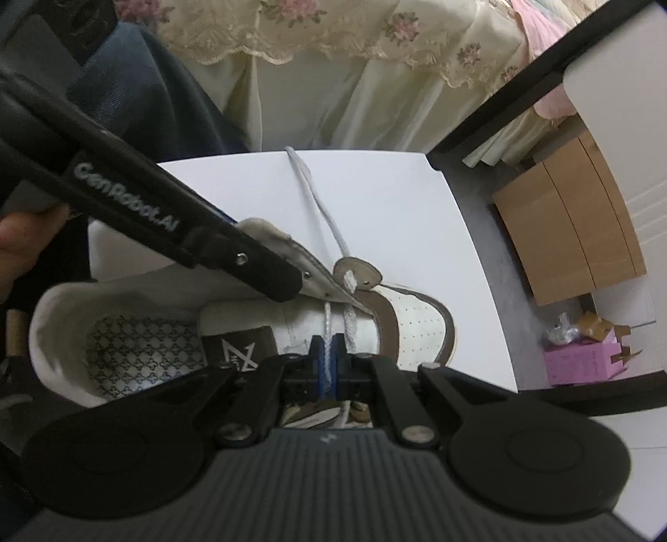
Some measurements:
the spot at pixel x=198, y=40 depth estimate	233 mm
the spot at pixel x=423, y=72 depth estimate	407 mm
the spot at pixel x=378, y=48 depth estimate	327 mm
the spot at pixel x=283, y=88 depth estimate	352 mm
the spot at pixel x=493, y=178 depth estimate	995 mm
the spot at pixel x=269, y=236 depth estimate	136 mm
